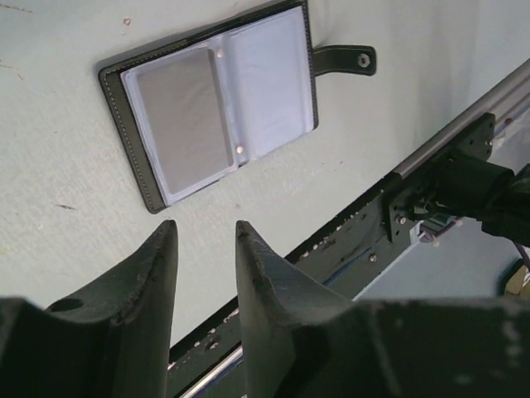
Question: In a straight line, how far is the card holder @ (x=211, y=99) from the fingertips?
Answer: 12.9 cm

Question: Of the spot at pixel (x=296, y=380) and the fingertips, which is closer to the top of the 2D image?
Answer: the fingertips

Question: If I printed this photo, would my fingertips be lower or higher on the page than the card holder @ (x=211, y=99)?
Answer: lower

